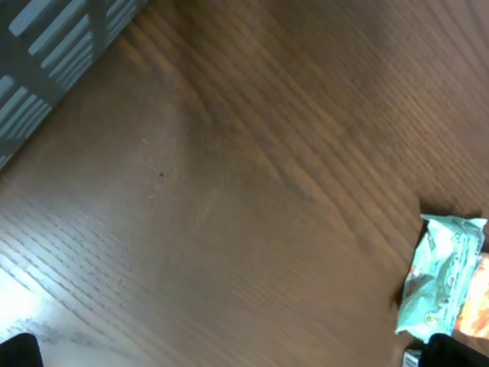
Q1. I want to know how far the teal packet at pixel <447, 253> is from the camera. I need it in centimetres.
A1. 33.0 centimetres.

